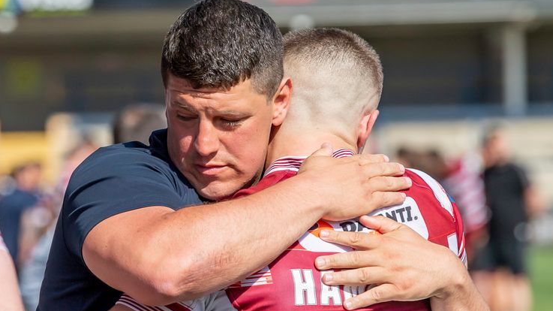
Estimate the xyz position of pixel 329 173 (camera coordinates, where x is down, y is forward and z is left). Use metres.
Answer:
(0.05, 4.38, -0.14)

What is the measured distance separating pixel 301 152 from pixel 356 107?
0.27m

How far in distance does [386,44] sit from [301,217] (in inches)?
1500

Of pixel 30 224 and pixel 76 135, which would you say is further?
pixel 76 135

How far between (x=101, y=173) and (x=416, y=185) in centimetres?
94

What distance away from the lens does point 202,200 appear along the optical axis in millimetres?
4734

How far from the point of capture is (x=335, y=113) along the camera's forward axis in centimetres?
480

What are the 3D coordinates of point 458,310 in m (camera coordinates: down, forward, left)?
(0.44, 4.77, -0.51)

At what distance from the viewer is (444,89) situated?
41469mm

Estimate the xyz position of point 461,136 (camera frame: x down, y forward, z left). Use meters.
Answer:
(-0.35, 31.35, -3.43)

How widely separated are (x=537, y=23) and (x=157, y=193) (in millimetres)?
35972

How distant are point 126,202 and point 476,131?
89.9ft

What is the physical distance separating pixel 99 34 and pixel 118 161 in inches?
1442

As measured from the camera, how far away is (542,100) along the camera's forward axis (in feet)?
136

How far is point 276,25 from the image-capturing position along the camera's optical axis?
4.61 metres

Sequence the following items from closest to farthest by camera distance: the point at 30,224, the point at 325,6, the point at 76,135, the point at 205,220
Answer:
the point at 205,220 → the point at 30,224 → the point at 76,135 → the point at 325,6

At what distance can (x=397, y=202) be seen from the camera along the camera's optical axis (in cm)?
455

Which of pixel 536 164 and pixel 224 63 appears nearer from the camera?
pixel 224 63

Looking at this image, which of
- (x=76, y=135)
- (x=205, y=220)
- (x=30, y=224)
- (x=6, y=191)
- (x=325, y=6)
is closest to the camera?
(x=205, y=220)

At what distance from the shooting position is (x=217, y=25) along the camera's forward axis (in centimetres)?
440

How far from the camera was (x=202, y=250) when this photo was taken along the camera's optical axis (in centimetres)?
390

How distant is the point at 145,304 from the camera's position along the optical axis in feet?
13.3

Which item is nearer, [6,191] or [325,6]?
[6,191]
